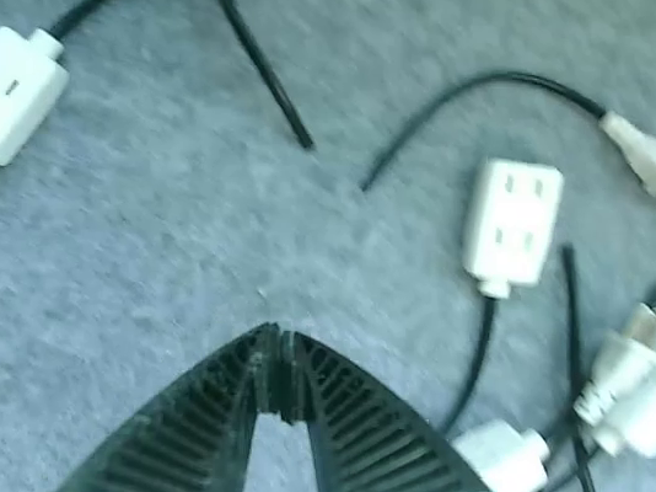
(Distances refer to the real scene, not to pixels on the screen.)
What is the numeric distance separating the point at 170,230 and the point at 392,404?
164 mm

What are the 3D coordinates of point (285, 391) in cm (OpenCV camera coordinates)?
(-0.9, 3.1, 11.7)

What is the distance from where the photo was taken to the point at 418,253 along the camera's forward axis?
0.789ft

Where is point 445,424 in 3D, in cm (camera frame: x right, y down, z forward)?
(5.2, 7.9, 24.6)

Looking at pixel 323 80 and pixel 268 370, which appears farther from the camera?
pixel 323 80

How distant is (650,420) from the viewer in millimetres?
215

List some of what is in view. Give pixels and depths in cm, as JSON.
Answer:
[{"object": "loose white plug", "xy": [655, 171], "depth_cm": 23.0}]

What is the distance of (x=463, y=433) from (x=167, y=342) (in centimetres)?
13.6

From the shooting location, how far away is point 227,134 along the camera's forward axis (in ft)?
0.781

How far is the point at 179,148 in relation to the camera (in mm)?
238

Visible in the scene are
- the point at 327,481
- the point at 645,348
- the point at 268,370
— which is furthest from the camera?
the point at 645,348

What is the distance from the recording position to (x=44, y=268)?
0.241m

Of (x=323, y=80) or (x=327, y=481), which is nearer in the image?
(x=327, y=481)

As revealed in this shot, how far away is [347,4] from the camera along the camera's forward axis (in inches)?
9.27

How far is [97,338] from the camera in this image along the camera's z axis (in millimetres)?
243

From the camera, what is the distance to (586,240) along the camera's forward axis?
0.787 feet

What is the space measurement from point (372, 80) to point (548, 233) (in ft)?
0.317

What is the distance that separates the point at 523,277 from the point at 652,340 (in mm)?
61
